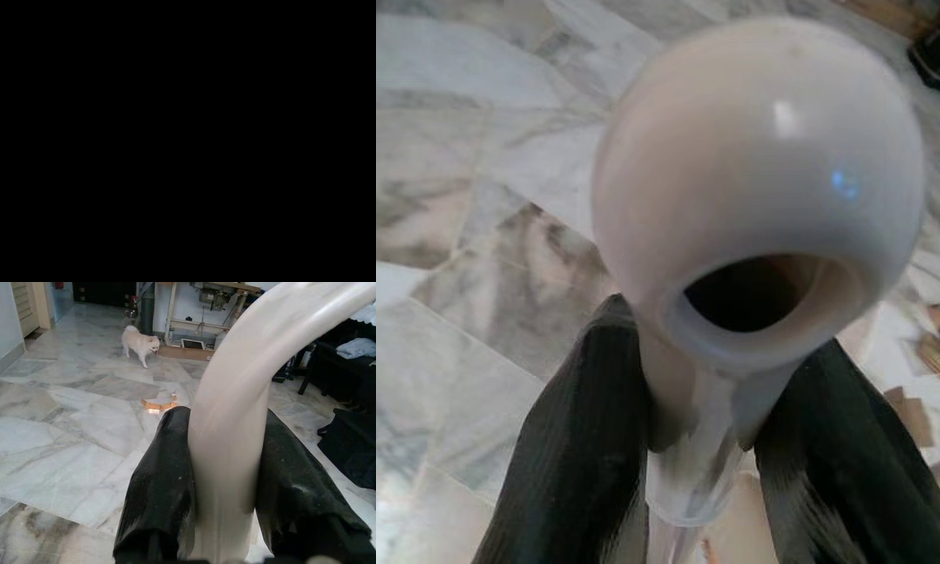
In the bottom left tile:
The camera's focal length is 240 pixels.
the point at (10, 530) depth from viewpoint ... 0.720m
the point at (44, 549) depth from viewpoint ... 0.690m
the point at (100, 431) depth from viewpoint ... 1.148m
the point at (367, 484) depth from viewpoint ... 1.128m
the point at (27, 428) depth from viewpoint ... 1.080m
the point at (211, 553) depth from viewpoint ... 0.079m
